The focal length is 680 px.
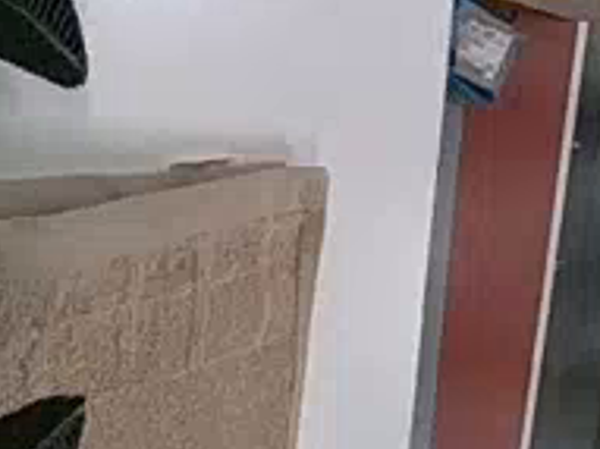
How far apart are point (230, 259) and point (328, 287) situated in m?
0.08

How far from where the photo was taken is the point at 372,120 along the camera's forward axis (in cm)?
31.4

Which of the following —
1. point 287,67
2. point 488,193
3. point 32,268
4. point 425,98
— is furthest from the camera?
point 488,193

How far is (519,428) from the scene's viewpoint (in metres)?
2.94

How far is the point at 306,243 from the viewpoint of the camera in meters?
0.27

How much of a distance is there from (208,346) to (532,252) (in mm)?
2625

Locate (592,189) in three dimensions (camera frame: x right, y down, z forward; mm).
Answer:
(1362, -161, 3078)

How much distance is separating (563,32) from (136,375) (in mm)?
2637

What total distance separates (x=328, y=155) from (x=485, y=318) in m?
2.30

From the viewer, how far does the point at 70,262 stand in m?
0.19

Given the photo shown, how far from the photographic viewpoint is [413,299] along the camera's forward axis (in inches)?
14.56

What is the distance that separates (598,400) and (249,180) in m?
4.11

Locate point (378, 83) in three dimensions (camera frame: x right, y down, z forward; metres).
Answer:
(0.037, -0.065, 0.312)

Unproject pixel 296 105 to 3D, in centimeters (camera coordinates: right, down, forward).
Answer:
(-0.1, -4.8, 27.6)

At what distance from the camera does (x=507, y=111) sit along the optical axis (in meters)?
2.30

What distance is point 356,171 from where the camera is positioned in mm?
313

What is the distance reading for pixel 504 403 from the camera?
274.7 centimetres

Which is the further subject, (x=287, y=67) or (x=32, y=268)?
(x=287, y=67)

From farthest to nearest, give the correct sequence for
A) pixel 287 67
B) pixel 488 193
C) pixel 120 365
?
pixel 488 193, pixel 287 67, pixel 120 365

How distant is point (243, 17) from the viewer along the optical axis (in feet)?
0.81

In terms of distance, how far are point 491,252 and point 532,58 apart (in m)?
0.70

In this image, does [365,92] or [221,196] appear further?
[365,92]

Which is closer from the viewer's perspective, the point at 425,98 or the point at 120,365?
the point at 120,365
